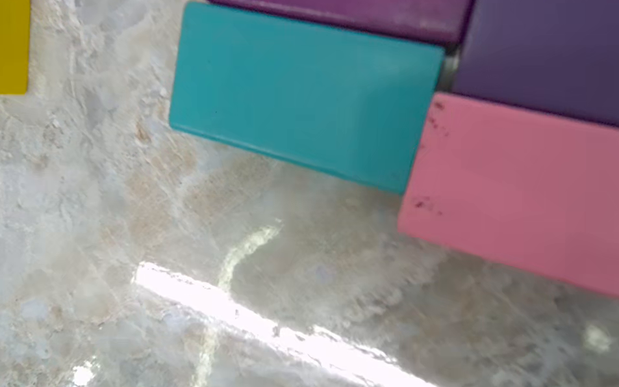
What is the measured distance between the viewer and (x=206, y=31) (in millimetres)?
104

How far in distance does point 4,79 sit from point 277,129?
0.094 meters

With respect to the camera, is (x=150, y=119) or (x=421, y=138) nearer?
(x=421, y=138)

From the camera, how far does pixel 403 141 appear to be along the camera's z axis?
0.318ft

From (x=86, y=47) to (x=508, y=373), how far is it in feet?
0.479

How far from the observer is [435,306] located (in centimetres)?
11.5

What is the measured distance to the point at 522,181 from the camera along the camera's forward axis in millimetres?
92

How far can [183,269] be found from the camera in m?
0.134

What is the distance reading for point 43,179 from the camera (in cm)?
14.2

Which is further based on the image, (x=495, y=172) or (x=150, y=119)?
(x=150, y=119)

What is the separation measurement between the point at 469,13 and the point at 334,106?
0.031m

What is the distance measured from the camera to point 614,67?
8.5 cm

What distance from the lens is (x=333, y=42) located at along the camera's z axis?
0.097 meters

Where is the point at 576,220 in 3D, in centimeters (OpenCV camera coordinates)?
(5.2, 0.5, 9.1)

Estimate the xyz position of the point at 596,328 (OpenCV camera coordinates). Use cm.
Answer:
(6.5, 2.9, 10.7)

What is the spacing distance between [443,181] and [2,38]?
0.132 meters

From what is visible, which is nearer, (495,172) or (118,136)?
(495,172)

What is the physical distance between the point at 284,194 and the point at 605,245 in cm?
7.2

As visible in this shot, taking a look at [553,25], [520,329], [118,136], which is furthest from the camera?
[118,136]

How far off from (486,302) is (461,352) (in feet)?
0.047

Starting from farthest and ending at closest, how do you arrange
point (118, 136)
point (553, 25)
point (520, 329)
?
point (118, 136), point (520, 329), point (553, 25)

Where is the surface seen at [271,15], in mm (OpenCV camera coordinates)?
(-9, -38, 101)

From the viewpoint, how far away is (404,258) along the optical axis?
4.55 inches
